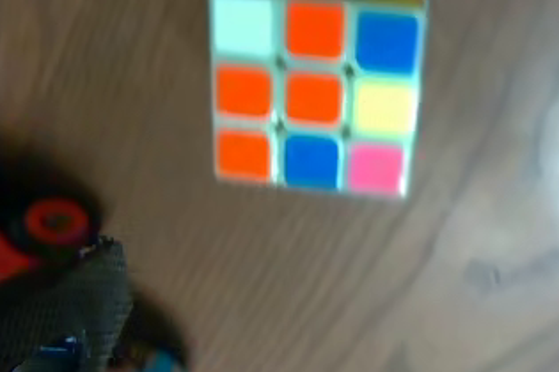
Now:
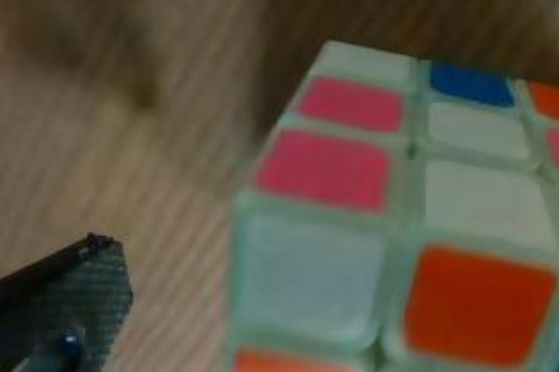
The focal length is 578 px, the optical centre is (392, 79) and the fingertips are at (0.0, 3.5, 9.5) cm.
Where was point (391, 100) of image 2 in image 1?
out of view
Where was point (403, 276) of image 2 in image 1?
[282, 17]
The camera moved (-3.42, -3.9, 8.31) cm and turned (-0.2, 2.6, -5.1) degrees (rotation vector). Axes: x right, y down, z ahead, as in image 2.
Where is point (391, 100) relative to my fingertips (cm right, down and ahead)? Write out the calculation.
In image 1: out of view, so can't triangulate
Estimated depth ≈ 9.3 cm
Right of the camera = (x - centre x) × depth / focal length = (391 - 392) × 9.3 / 578 = 0.0 cm
Down from the camera = (y - centre y) × depth / focal length = (100 - 79) × 9.3 / 578 = 0.3 cm
From the fingertips = (right, down, depth) - fingertips = (0.0, 0.3, 9.3) - (0.0, 3.5, 9.5) = (0.0, -3.2, -0.2) cm
Would the fingertips close on that exact spot? no
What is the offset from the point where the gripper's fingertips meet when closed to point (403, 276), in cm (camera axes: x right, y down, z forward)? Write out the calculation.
In image 1: (282, 17)
Lens distortion: small
Without the rotation = (282, 17) rotated by (0.2, -2.6, 5.1) degrees = (261, 4)
Shift in y = 4 - 276 = -272 px
Pixels from centre = 4 - 79 = -75 px
Depth = (focal length × move down - pixels from centre × move ahead) / shift = (578 × (-3.9) - (-75) × 8.31) / (-272) = (-2254.2 - (-623.25)) / (-272) = -1630.95 / (-272) = 6.0 cm
Right of the camera = (x - centre x) × depth / focal length = (403 - 392) × 6.0 / 578 = 0.1 cm
Down from the camera = (y - centre y) × depth / focal length = (276 - 79) × 6.0 / 578 = 2.0 cm
From the fingertips = (right, down, depth) - fingertips = (0.1, 2.0, 6.0) - (0.0, 3.5, 9.5) = (0.1, -1.5, -3.5) cm
Would the fingertips close on that exact spot? no
